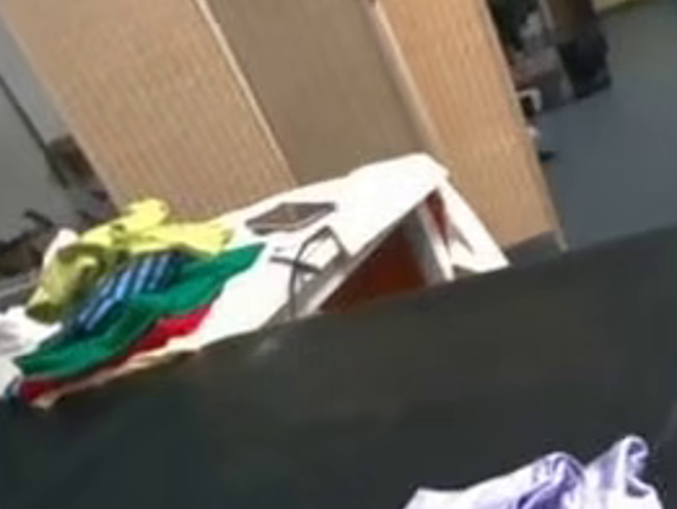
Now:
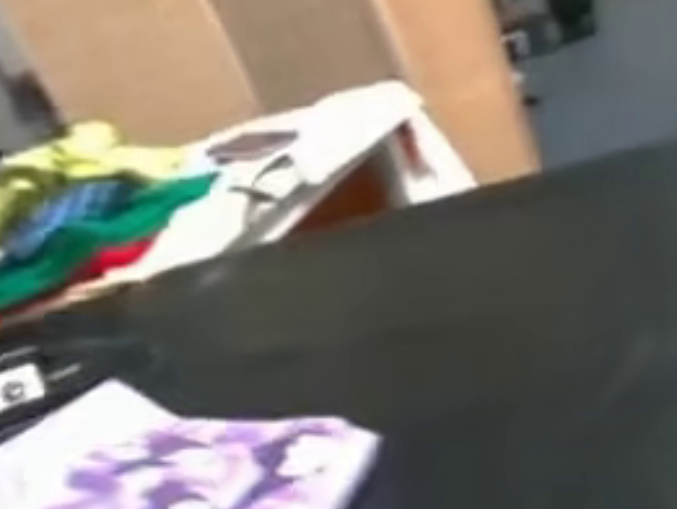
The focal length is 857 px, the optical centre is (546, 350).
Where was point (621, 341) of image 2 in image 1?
[651, 412]
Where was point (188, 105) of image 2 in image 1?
[223, 173]
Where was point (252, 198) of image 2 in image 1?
[295, 269]
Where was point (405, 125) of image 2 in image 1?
[434, 195]
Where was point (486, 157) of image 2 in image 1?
[505, 216]
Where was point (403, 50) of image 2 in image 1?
[427, 117]
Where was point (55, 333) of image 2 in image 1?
[119, 400]
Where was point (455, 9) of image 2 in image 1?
[474, 74]
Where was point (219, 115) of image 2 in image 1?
[254, 184]
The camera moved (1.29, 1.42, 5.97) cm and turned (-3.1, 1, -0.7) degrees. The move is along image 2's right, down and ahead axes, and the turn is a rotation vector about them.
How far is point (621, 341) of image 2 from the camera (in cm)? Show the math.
In image 1: (651, 412)
Lens distortion: small
Corrected for the turn = (651, 412) rotated by (3.1, -1, 0.7) degrees = (635, 367)
Disparity in y = 367 − 341 = 26 px
Pixels from centre = 367 − 350 = 17 px
Depth = (focal length × move down − pixels from centre × move ahead) ÷ disparity = (857 × 1.42 − 17 × 5.97) ÷ 26 = (1216.94 − 101.49) ÷ 26 = 1115.45 ÷ 26 = 42.9 cm
